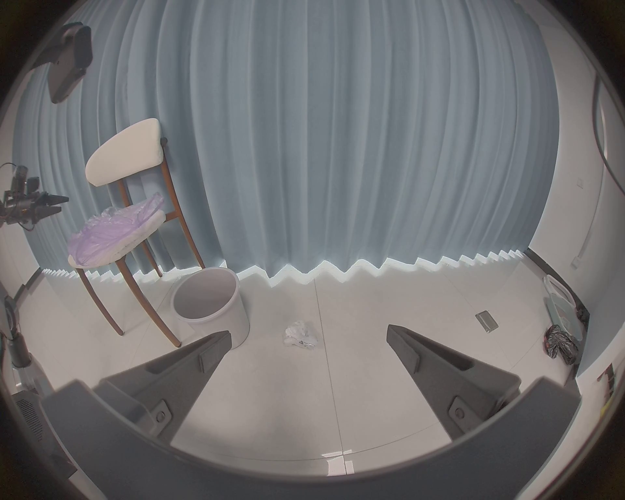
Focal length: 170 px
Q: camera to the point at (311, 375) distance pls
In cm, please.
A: 46.6 cm.
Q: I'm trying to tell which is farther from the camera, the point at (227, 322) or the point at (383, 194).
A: The point at (383, 194).
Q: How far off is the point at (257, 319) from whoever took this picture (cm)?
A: 63.6 cm.
